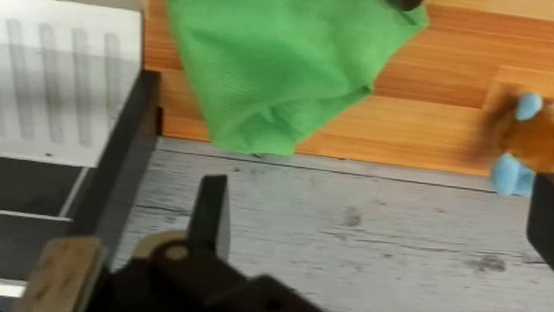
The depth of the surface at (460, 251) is 31.4 centimeters.
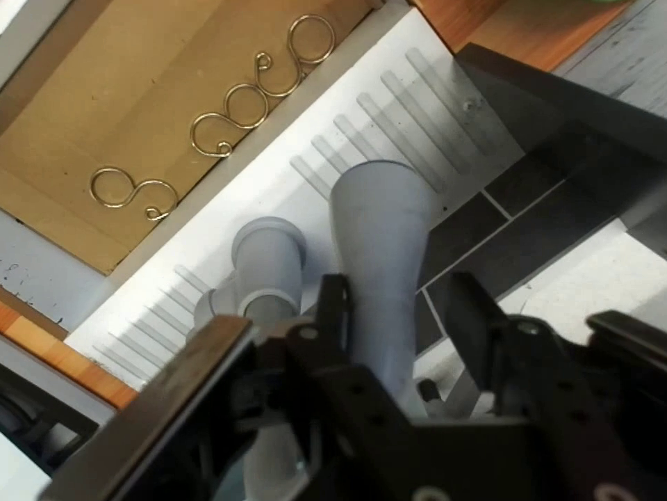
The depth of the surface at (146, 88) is 38.1 centimeters.
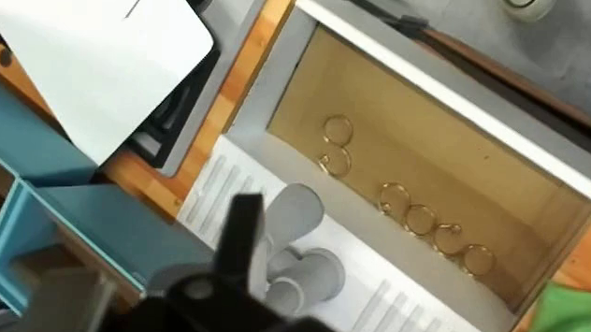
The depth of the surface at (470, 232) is 69.2 centimeters.
